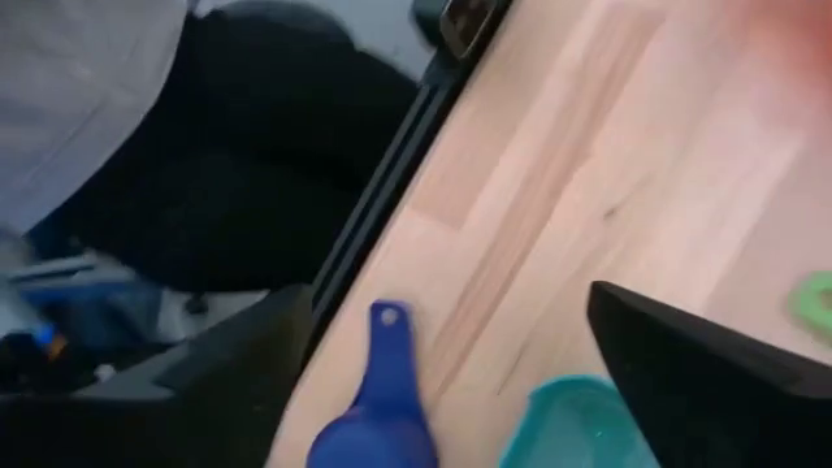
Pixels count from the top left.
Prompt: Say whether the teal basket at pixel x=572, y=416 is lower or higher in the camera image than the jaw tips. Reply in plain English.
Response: The teal basket at pixel x=572, y=416 is lower in the camera image.

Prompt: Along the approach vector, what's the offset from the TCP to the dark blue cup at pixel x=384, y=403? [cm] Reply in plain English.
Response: 12.3 cm or so.

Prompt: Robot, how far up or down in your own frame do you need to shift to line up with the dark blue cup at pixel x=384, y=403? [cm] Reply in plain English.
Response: The dark blue cup at pixel x=384, y=403 is 14.5 cm down.

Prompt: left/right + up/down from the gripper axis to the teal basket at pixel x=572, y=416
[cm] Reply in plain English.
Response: The alignment correction needed for the teal basket at pixel x=572, y=416 in the tool frame is 7.8 cm right and 12.3 cm down.

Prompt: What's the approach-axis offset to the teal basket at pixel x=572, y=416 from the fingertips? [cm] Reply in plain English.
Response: Around 8.9 cm forward.

